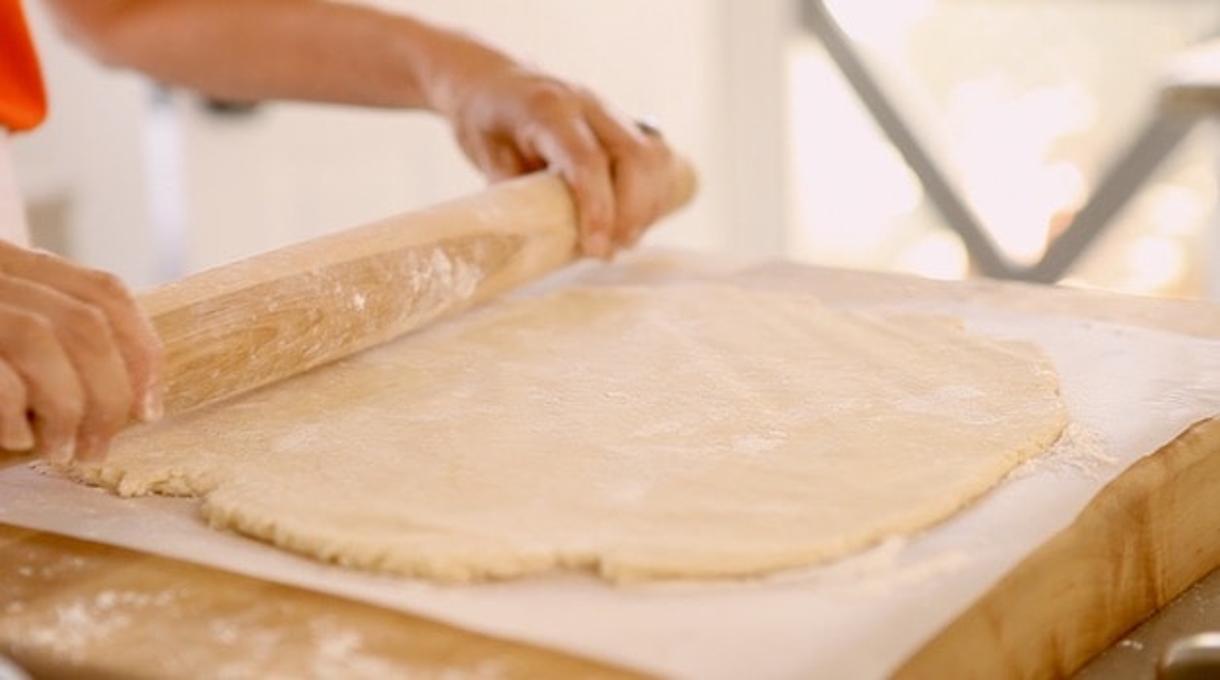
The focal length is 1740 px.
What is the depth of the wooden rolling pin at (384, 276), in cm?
118.5
